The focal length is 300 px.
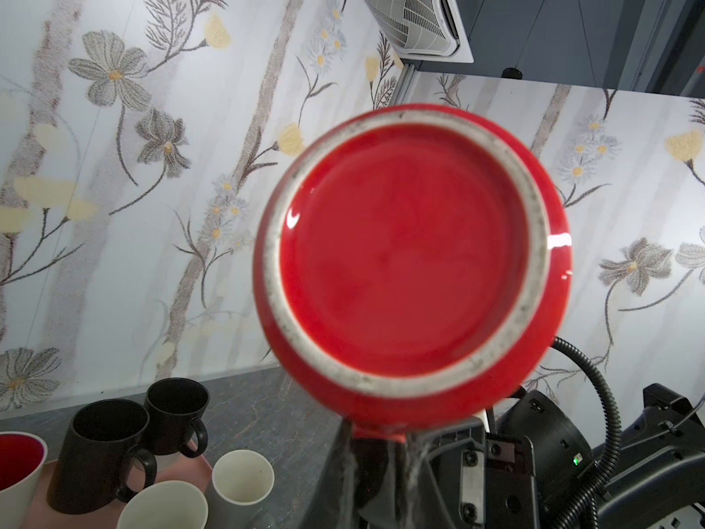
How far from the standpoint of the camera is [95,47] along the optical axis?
1.481 ft

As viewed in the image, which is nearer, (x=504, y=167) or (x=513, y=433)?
(x=504, y=167)

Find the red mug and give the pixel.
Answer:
(408, 257)

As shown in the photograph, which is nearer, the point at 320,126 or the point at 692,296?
the point at 692,296

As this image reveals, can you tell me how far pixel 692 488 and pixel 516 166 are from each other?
36.1 cm

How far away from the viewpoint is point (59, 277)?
0.52 meters

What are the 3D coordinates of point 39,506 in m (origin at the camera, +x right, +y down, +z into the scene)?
(-0.376, 0.274, 0.398)

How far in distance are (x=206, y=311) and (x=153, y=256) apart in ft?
0.57

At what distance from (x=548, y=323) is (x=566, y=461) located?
214 millimetres

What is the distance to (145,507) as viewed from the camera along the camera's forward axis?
0.35 metres

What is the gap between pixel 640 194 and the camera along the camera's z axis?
0.56 meters

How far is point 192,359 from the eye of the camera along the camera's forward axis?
74.1 cm

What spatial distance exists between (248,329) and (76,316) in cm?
35.7

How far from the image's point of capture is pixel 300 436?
0.67m

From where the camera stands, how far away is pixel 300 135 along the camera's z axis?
741mm

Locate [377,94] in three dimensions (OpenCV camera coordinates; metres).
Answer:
(0.078, -0.473, 0.871)

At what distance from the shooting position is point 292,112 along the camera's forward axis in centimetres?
70.3

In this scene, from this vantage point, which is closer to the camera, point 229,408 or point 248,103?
point 248,103
